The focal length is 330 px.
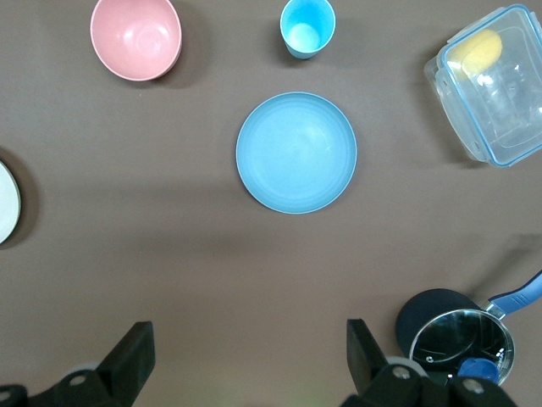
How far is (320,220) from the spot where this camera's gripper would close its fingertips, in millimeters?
431

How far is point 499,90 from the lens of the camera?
1.586 feet

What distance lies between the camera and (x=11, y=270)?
0.61 m

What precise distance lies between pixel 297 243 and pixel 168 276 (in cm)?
24.6

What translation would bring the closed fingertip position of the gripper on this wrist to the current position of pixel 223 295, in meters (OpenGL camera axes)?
(-0.080, -0.109, -0.447)

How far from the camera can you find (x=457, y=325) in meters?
0.55

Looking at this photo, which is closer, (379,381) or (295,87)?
(379,381)

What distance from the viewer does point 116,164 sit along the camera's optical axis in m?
0.57

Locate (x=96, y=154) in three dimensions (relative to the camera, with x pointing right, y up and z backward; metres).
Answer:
(-0.308, 0.087, -0.567)

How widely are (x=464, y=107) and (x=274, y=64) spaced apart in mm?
296

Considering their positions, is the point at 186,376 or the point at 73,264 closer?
the point at 73,264

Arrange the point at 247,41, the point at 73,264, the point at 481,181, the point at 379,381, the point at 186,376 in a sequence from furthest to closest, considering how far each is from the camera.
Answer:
the point at 186,376
the point at 73,264
the point at 481,181
the point at 247,41
the point at 379,381

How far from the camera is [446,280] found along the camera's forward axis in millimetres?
599

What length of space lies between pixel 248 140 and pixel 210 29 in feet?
0.62

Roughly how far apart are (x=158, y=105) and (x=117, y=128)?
0.08 m

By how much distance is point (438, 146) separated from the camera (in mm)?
556

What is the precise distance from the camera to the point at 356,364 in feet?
0.43

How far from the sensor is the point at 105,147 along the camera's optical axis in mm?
564

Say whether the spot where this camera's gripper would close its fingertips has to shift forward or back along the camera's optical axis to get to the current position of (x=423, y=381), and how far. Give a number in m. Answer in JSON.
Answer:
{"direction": "back", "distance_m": 0.063}

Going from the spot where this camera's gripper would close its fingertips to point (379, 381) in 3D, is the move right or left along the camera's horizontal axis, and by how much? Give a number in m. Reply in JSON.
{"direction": "right", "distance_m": 0.044}

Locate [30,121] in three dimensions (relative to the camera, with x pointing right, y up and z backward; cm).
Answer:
(-41.6, 14.3, -55.8)

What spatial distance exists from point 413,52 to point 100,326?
74.5cm

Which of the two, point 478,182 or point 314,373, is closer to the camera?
point 478,182

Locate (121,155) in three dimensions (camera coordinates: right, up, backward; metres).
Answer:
(-0.263, 0.085, -0.566)

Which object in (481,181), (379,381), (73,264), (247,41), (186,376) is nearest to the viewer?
(379,381)

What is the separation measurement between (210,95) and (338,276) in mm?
390

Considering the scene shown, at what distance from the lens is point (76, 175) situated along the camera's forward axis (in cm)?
57.3
